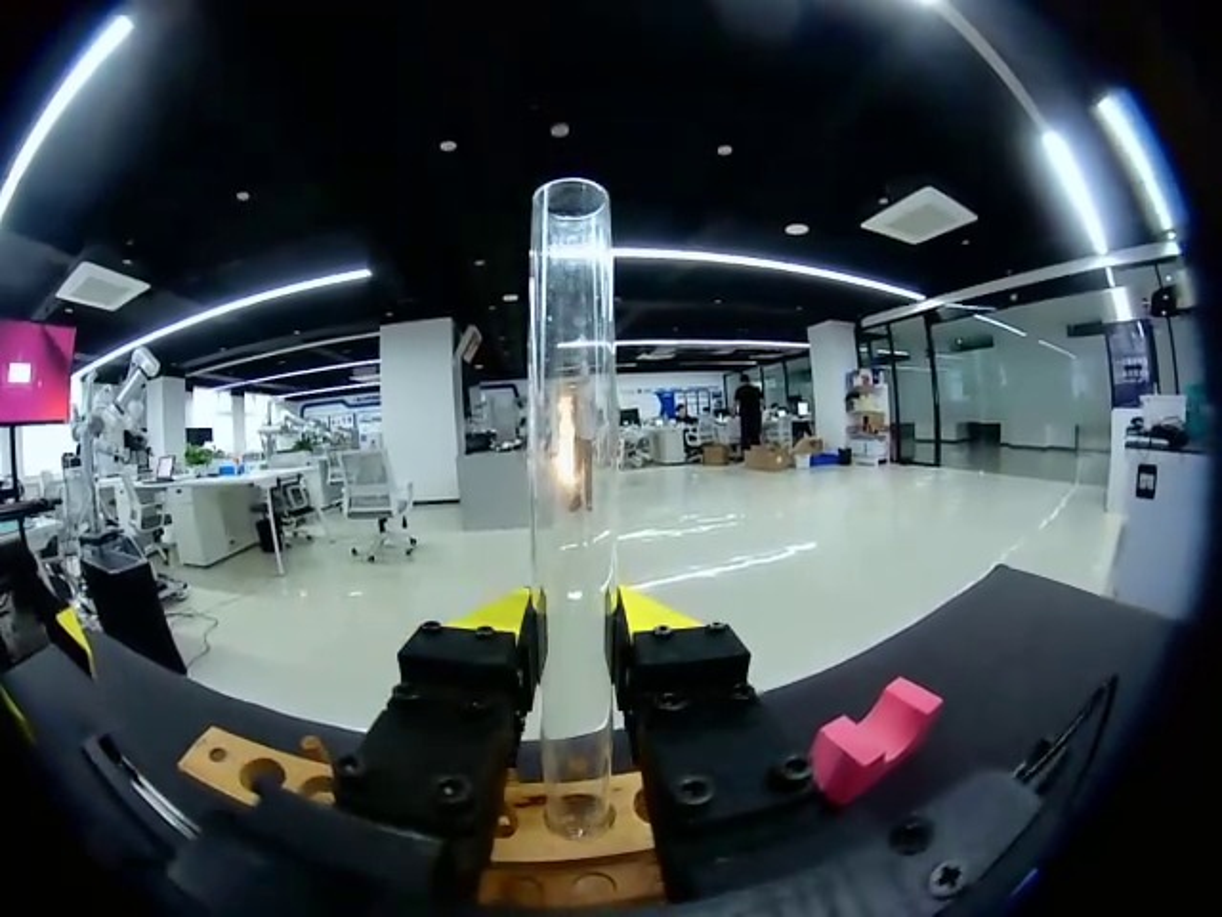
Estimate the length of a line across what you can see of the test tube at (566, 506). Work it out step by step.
Actual span ≈ 2.0 cm
Edges: (531, 506), (615, 506)
Apparent span = 615 - 531 = 84 px
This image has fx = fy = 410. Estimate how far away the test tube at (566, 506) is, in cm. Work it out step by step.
Depth = focal length * actual span / apparent span = 410 * 2.0 / 84 = 9.8 cm
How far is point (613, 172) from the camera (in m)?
2.608
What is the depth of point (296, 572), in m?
2.327
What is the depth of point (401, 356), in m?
4.659
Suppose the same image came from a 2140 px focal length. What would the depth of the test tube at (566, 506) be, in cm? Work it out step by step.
Depth = focal length * actual span / apparent span = 2140 * 2.0 / 84 = 51.0 cm
